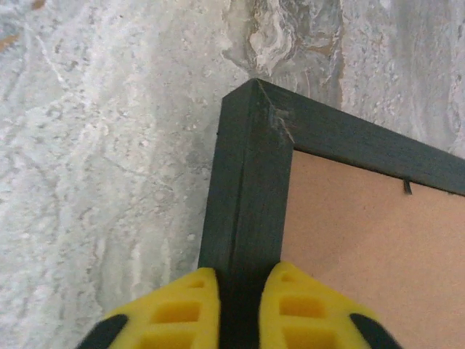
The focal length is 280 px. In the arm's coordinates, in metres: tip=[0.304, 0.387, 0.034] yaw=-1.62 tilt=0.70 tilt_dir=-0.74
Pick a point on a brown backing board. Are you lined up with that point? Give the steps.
Brown backing board: pixel (386, 246)
Spot straight below the gripper: (236, 282)
Error right in the image ≈ 0.076 m
Error up in the image ≈ 0.004 m
Image right, in the arm's axes = (cos(yaw), sin(yaw)) = (cos(-1.62), sin(-1.62)) = (-0.049, -0.999)
Image up, in the arm's axes = (-sin(yaw), cos(yaw)) = (0.999, -0.049)
Move = error right · image right + error up · image up = 0.076 · (-0.049, -0.999) + 0.004 · (0.999, -0.049) = (0.000, -0.076) m
Goal = tip + move = (0.304, 0.387) + (0.000, -0.076) = (0.304, 0.311) m
Length of the move = √(0.000² + (-0.076)²) = 0.076 m
Lined up (within 0.02 m)? 0.076 ≥ 0.02, so no
